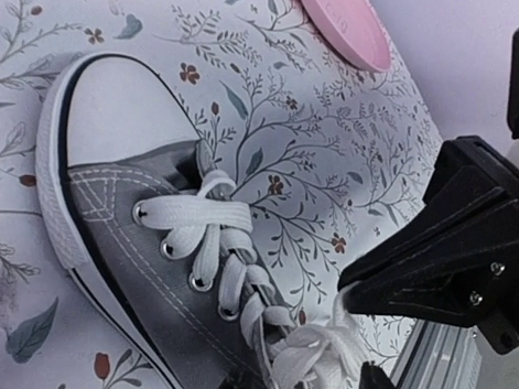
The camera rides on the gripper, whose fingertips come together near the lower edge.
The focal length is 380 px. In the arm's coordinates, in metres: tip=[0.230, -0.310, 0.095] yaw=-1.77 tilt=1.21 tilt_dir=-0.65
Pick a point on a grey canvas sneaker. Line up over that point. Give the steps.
Grey canvas sneaker: at (149, 235)
Where the gripper would land: (188, 381)
Error right in the picture ≈ -0.031 m
Error up in the picture ≈ 0.048 m
Picture right, in the arm's axes = (cos(yaw), sin(yaw)) = (cos(-1.77), sin(-1.77)) = (-0.198, -0.980)
Picture up, in the arm's axes = (-sin(yaw), cos(yaw)) = (0.980, -0.198)
Move = error right × picture right + error up × picture up = -0.031 × (-0.198, -0.980) + 0.048 × (0.980, -0.198) = (0.053, 0.021) m
New position = tip + move = (0.230, -0.310) + (0.053, 0.021) = (0.283, -0.289) m
Distance to move = √(0.053² + 0.021²) = 0.057 m
Lined up to begin with (within 0.02 m)? 0.057 ≥ 0.02, so no
